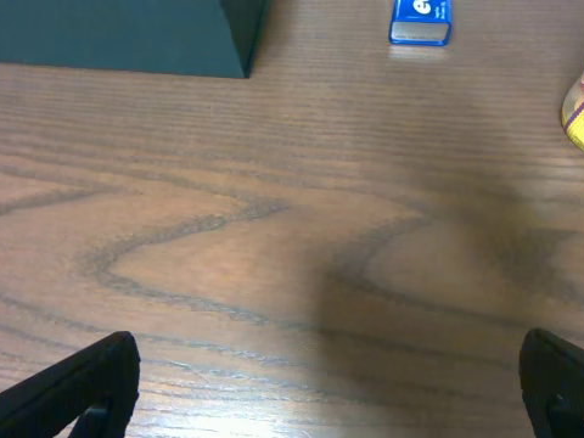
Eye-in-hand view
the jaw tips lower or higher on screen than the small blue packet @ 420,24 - lower
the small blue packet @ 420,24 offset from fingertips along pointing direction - 0.206 m
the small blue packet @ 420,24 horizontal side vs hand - right
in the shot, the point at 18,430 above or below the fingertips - below
